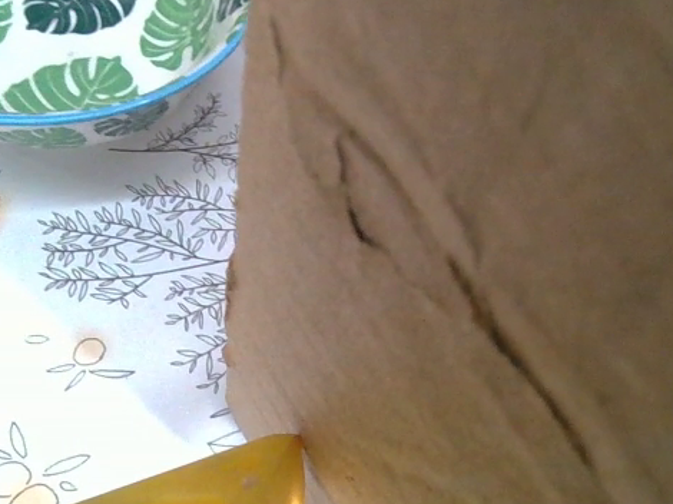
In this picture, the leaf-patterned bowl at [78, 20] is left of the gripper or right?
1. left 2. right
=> 1
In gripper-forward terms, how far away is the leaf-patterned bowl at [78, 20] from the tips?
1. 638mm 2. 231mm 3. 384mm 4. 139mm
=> 4
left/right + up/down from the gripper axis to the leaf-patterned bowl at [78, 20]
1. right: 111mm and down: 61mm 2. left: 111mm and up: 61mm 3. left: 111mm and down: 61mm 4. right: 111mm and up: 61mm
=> 2
